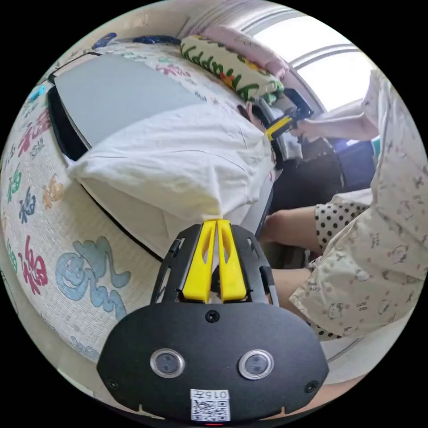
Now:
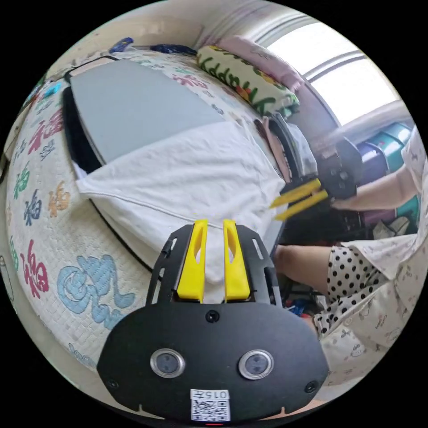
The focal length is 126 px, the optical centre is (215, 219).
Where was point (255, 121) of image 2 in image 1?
[238, 106]
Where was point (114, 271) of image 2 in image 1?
[109, 252]
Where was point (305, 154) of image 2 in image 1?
[289, 137]
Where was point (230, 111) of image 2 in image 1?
[213, 97]
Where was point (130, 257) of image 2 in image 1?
[124, 237]
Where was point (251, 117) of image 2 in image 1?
[234, 103]
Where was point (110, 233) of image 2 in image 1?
[104, 215]
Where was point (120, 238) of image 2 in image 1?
[114, 219]
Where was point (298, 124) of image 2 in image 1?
[282, 108]
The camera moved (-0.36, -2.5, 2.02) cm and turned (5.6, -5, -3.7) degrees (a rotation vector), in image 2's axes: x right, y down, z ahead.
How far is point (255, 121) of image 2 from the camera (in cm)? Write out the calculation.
Same point in image 1: (238, 106)
Lens distortion: too large to triangulate
Depth by eye ≈ 54.9 cm
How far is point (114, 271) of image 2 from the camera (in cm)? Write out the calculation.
Same point in image 1: (109, 252)
Lens distortion: too large to triangulate
Depth by eye ≈ 16.3 cm
